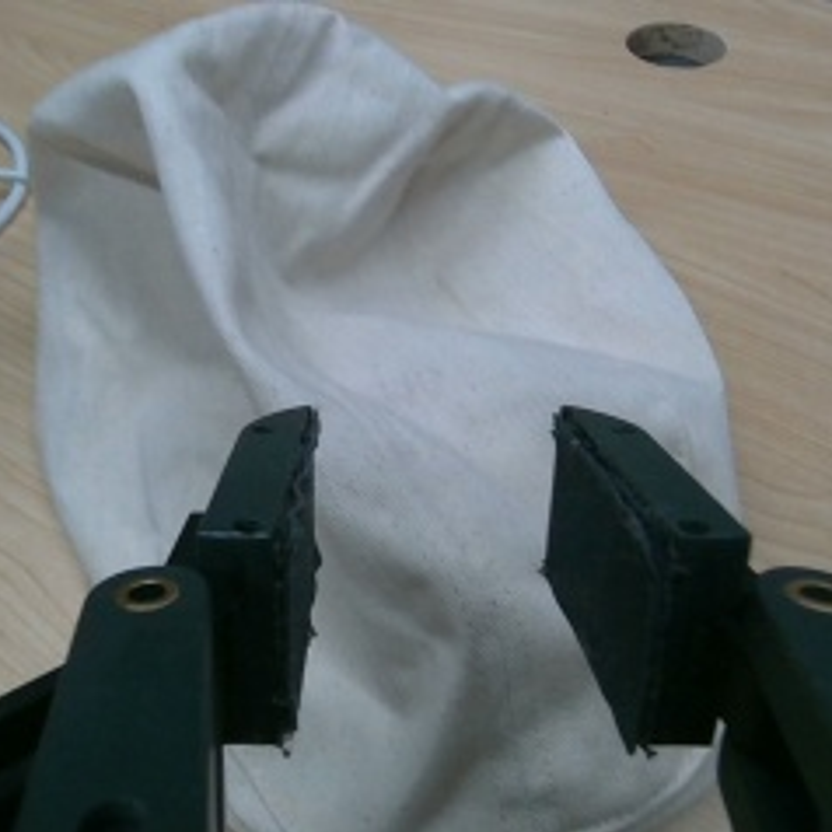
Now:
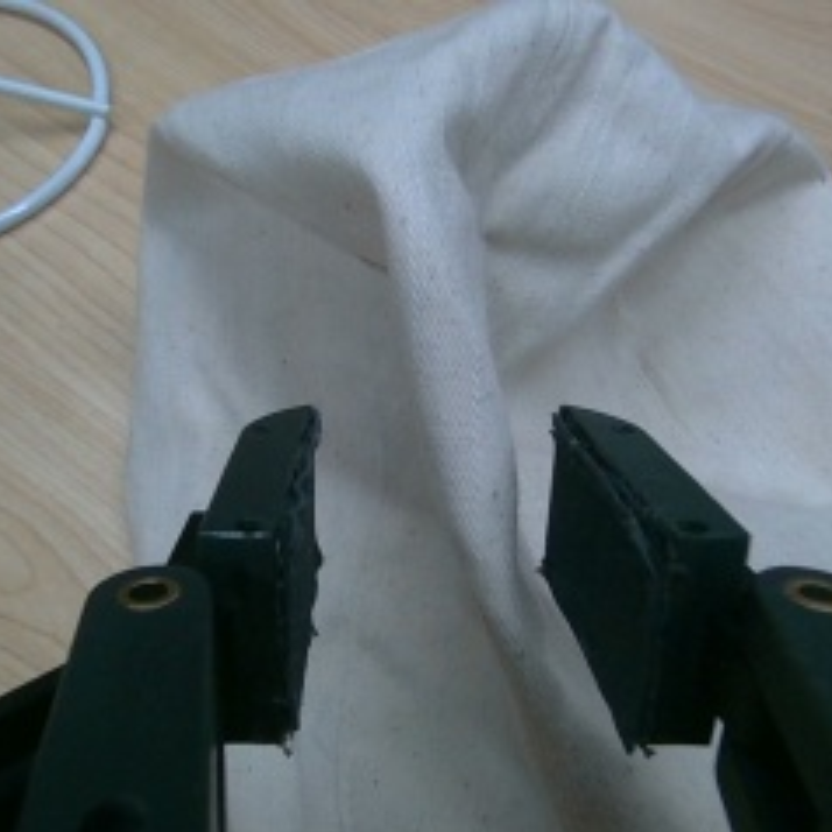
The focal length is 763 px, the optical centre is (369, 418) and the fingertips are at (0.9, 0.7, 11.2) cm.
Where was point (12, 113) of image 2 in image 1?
out of view
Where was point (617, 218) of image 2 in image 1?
[362, 145]
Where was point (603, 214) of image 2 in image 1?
[350, 142]
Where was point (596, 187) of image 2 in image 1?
[341, 123]
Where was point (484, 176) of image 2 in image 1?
[243, 111]
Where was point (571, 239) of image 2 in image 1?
[328, 160]
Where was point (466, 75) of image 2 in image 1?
[204, 34]
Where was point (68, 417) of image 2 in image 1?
out of view
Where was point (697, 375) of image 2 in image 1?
[480, 282]
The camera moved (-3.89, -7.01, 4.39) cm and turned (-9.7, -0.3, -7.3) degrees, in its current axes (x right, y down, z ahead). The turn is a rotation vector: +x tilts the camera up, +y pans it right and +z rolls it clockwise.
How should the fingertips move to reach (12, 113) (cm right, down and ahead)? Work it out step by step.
In image 1: out of view, so can't triangulate
Estimated depth ~ 27.0 cm
Right of the camera ~ -12.8 cm
Down from the camera ~ -10.9 cm
Offset = (right, down, depth) - fingertips = (-12.8, -10.9, 27.0) - (0.9, 0.7, 11.2) = (-13.7, -11.6, 15.8) cm
Between the fingers? no
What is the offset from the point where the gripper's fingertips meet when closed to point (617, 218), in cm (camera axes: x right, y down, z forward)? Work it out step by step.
In image 1: (362, 145)
Lens distortion: small
With the camera's turn undone = (362, 145) rotated by (9.7, 0.3, 7.3) degrees = (412, -10)
Parallax in y = -10 - 218 = -228 px
Pixels from centre = -10 - 418 = -428 px
Depth = (focal length * move down - pixels from centre * move ahead) / parallax = (763 * (-7.01) - (-428) * 4.39) / (-228) = (-5348.63 - (-1878.92)) / (-228) = -3469.71 / (-228) = 15.2 cm
Right of the camera = (x - centre x) * depth / focal length = (617 - 369) * 15.2 / 763 = 4.9 cm
Down from the camera = (y - centre y) * depth / focal length = (218 - 418) * 15.2 / 763 = -4.0 cm
Offset = (right, down, depth) - fingertips = (4.9, -4.0, 15.2) - (0.9, 0.7, 11.2) = (4.0, -4.7, 4.0) cm
Between the fingers? no
